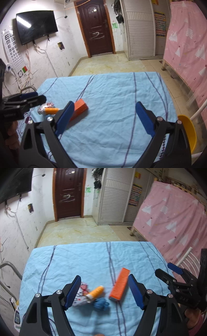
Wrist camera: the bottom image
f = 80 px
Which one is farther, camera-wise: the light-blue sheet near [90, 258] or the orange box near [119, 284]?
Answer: The light-blue sheet, I'd say.
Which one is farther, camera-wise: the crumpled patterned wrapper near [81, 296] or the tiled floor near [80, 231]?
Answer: The tiled floor, I'd say.
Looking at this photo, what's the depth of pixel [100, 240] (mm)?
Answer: About 1527 mm from the camera.
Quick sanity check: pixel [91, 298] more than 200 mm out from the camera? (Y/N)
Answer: N
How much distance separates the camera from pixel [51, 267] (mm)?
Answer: Close to 204 mm.
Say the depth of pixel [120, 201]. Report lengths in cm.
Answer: Pixel [120, 201] sits about 160 cm away.
